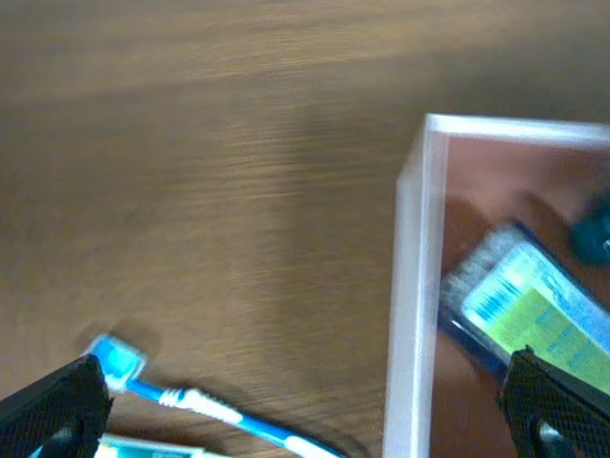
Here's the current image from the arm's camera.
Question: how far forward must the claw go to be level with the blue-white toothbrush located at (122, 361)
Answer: approx. 13 centimeters

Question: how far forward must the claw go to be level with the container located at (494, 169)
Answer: approx. 17 centimeters

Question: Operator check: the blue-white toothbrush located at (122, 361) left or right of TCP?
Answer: left

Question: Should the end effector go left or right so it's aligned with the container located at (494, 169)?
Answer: right

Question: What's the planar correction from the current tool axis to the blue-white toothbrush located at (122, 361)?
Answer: 12 centimeters to the left; 12 centimeters down

